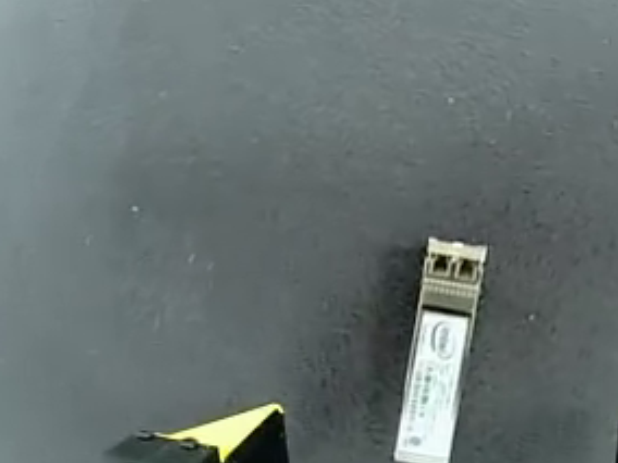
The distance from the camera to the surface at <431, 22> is 12.3 cm.
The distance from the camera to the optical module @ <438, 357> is 10.2 cm.
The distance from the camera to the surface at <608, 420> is 9.4 cm.
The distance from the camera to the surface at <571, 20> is 11.1 cm.
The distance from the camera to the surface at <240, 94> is 13.7 cm.
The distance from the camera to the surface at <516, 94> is 11.3 cm.
